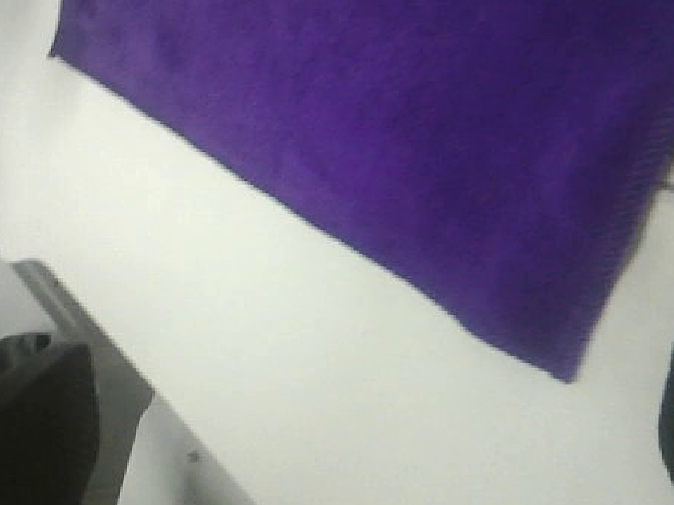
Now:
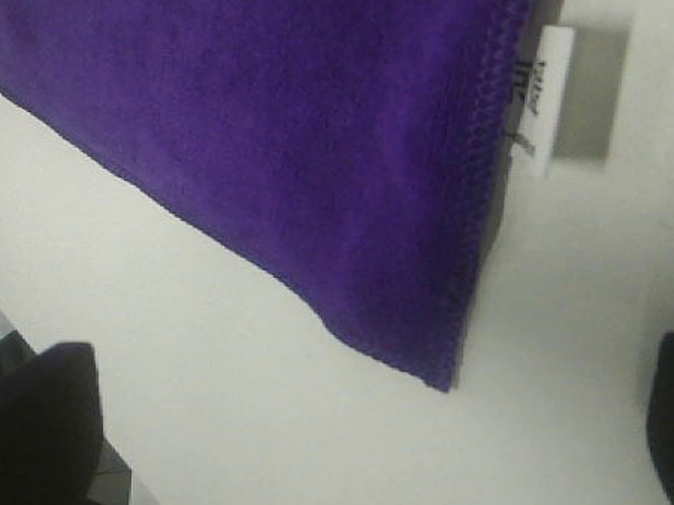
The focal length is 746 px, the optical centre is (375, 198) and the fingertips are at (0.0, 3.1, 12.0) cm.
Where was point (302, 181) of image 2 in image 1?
[452, 205]
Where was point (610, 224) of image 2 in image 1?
out of view
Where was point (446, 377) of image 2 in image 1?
[570, 372]
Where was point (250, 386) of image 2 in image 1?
[365, 378]
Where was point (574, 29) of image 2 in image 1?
out of view
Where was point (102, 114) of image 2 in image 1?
[246, 133]
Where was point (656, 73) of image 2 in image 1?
out of view
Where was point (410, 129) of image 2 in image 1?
[571, 170]
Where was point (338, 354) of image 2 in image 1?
[463, 351]
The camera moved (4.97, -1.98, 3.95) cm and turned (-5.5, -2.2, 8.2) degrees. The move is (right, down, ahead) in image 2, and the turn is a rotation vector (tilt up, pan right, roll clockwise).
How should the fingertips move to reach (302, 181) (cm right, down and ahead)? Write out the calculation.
Match in image 1: (452, 205)
Lens distortion: small
With the camera's turn undone = (452, 205) rotated by (5.5, 2.2, -8.2) degrees = (476, 120)
Disparity in x = 476 - 302 = 174 px
Pixels from centre = 476 - 375 = 101 px
Depth = (focal length × move right - pixels from centre × move ahead) / disparity = (746 × 4.97 - 101 × 3.95) / 174 = (3707.62 - 398.95) / 174 = 3308.67 / 174 = 19.0 cm
Right of the camera = (x - centre x) × depth / focal length = (302 - 375) × 19.0 / 746 = -1.9 cm
Down from the camera = (y - centre y) × depth / focal length = (181 - 198) × 19.0 / 746 = -0.4 cm
From the fingertips = (right, down, depth) - fingertips = (-1.9, -0.4, 19.0) - (0.0, 3.1, 12.0) = (-1.9, -3.5, 7.0) cm
Is that point where the fingertips would close? no
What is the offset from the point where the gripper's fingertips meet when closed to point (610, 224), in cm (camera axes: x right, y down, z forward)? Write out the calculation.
Match in image 1: out of view, so can't triangulate
Estimated depth ≈ 12.8 cm
Right of the camera = (x - centre x) × depth / focal length = (610 - 375) × 12.8 / 746 = 4.0 cm
Down from the camera = (y - centre y) × depth / focal length = (224 - 198) × 12.8 / 746 = 0.4 cm
From the fingertips = (right, down, depth) - fingertips = (4.0, 0.4, 12.8) - (0.0, 3.1, 12.0) = (4.0, -2.7, 0.8) cm
Is that point where the fingertips would close? no
